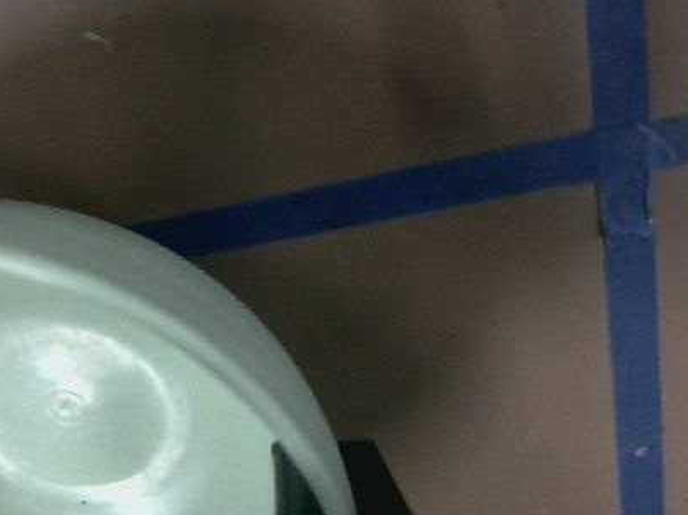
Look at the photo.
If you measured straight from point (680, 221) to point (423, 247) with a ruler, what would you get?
Approximately 49 mm.

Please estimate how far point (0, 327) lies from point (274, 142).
Approximately 67 mm.

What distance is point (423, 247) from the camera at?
Approximately 160 mm.

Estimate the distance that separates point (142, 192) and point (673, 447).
Approximately 131 mm.

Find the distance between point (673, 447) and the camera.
Approximately 189 mm.

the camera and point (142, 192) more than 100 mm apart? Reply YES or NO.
YES.

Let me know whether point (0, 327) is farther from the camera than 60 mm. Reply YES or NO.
YES.

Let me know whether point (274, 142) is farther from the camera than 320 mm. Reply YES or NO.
NO.

